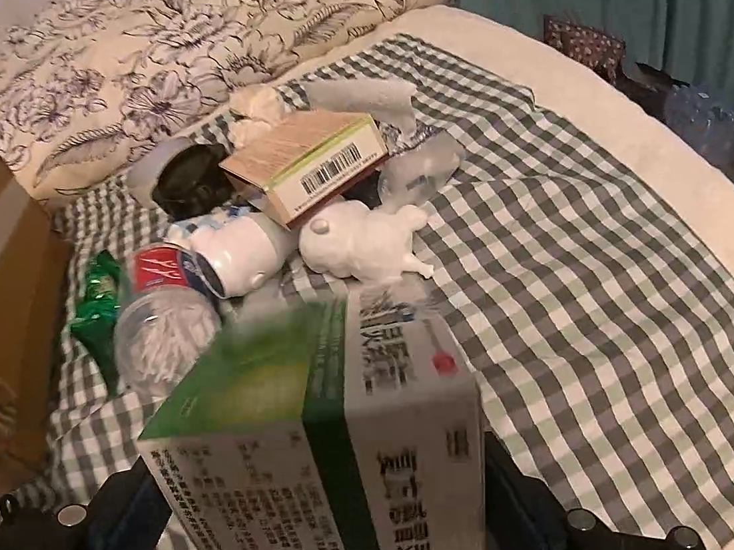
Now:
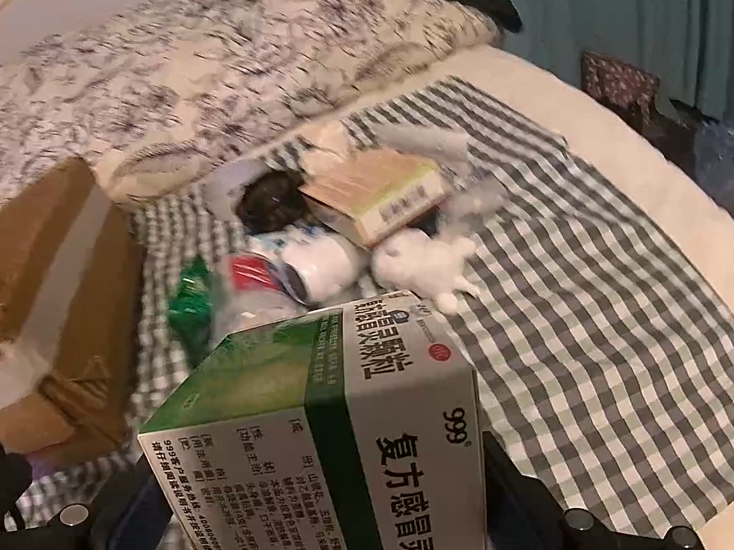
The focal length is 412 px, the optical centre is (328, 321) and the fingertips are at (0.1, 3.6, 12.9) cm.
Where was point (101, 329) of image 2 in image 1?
[11, 345]
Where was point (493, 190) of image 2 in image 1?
[447, 149]
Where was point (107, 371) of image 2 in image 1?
[14, 392]
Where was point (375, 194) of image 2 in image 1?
[297, 160]
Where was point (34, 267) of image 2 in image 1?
out of view
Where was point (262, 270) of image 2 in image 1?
[171, 262]
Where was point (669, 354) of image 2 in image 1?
[673, 341]
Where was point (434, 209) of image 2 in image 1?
[374, 174]
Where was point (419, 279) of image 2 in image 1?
[358, 260]
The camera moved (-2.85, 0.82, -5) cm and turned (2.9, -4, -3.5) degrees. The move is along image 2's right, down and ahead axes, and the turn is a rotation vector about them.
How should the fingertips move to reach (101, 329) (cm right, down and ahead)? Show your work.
In image 1: (11, 345)
Lens distortion: too large to triangulate
Depth ≈ 29.1 cm
Right of the camera ≈ -18.0 cm
Down from the camera ≈ 0.6 cm
Offset = (right, down, depth) - fingertips = (-18.0, 0.6, 29.1) - (0.1, 3.6, 12.9) = (-18.1, -3.0, 16.2) cm
Would closing now pinch that exact spot? no
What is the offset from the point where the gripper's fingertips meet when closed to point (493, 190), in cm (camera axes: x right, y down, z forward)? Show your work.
In image 1: (447, 149)
Lens distortion: too large to triangulate
Depth ≈ 28.9 cm
Right of the camera ≈ 12.8 cm
Down from the camera ≈ -10.2 cm
Offset = (right, down, depth) - fingertips = (12.8, -10.2, 28.9) - (0.1, 3.6, 12.9) = (12.7, -13.8, 16.0) cm
Would closing now pinch that exact spot? no
